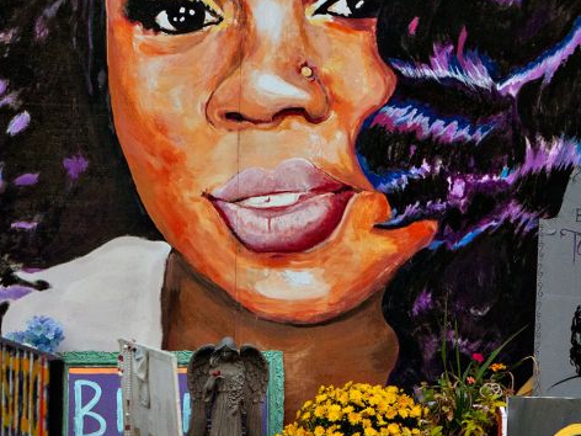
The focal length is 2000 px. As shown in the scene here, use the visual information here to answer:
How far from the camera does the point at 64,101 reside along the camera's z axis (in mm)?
8848

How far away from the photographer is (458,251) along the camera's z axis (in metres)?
8.98

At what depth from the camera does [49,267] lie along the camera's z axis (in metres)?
8.82

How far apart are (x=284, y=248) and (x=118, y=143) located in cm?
87

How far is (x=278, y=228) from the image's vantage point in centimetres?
891

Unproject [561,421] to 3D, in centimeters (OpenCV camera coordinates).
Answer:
(99, 74, 724)

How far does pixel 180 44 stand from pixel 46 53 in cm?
59

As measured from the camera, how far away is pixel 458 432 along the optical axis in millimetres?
7955

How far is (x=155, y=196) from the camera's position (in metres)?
8.87

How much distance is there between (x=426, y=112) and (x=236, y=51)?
896 millimetres

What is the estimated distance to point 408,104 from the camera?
8976 millimetres

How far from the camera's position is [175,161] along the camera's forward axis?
886cm

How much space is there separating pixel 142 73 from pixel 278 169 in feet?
2.42

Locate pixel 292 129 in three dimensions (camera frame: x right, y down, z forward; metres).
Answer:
(0.01, -0.39, 8.90)

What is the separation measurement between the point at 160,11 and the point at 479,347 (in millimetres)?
2067

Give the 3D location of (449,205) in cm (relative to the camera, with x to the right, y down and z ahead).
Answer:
(72, -6, 899)

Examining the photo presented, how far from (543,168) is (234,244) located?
1.44 m

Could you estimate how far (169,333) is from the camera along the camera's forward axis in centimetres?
885
